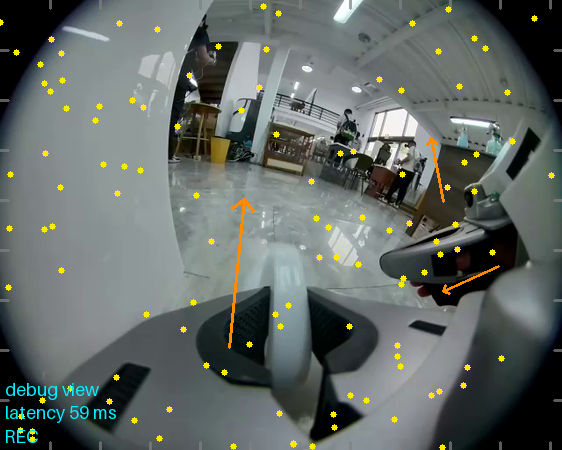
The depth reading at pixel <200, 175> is seventy-six centimetres.
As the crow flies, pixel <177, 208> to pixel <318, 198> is eighty-two centimetres.
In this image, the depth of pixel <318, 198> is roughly ninety-one centimetres.
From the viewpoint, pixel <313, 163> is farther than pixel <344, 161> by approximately fifty-eight centimetres.
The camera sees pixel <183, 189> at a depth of fifty centimetres.
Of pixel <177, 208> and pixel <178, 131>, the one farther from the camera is pixel <178, 131>.
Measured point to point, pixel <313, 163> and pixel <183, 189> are two hundred sixty-three centimetres apart.
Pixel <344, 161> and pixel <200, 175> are two hundred eighteen centimetres apart.
